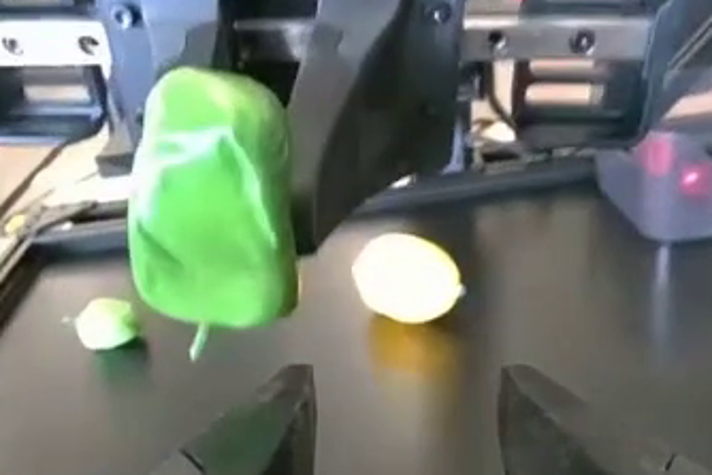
**Question:** how far is the hand from the green pepper at the finger tips
Options: 0.040 metres | 0.060 metres
**Answer:** 0.040 metres

**Question:** Ignoring left-right and up-down, how far ahead of the fingers along the approach axis is the lemon at (x=406, y=275)?
Options: 0.297 metres | 0.470 metres
**Answer:** 0.297 metres

